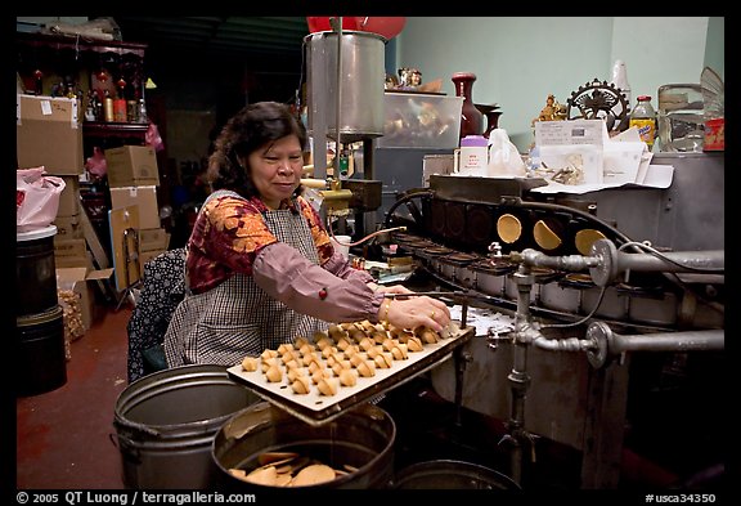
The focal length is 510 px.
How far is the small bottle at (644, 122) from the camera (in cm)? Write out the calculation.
Edges: (649, 95), (649, 150)
True span ≈ 24.4 cm
Apparent span = 150 - 95 = 55 px
Distance = focal length · true span / apparent span = 510 · 24.4 / 55 = 226.3 cm
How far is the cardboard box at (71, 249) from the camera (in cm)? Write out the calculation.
Edges: (55, 248), (86, 247)
True span ≈ 31.6 cm
Apparent span = √((86 - 55)² + (248 - 247)²) = 31 px
Distance = focal length · true span / apparent span = 510 · 31.6 / 31 = 519.9 cm
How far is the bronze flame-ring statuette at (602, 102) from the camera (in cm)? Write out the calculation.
Edges: (566, 103), (629, 103)
True span ≈ 28.5 cm
Apparent span = 629 - 566 = 63 px
Distance = focal length · true span / apparent span = 510 · 28.5 / 63 = 230.7 cm
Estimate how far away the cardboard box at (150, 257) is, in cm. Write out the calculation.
Edges: (140, 273), (166, 250)
True span ≈ 39.9 cm
Apparent span = √((166 - 140)² + (273 - 250)²) = 35 px
Distance = focal length · true span / apparent span = 510 · 39.9 / 35 = 581.4 cm
